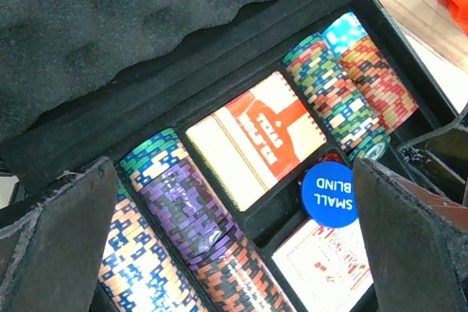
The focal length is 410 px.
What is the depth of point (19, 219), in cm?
8.8
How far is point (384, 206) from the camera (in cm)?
11.7
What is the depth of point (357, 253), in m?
0.295
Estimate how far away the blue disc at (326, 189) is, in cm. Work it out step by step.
Physical span ≈ 4.6 cm
Endpoints: (323, 163), (332, 226)
Span in the image = √((332 − 323)² + (226 − 163)²) = 64 px
Depth = focal length × physical span / span in the image = 410 × 4.6 / 64 = 29.5 cm
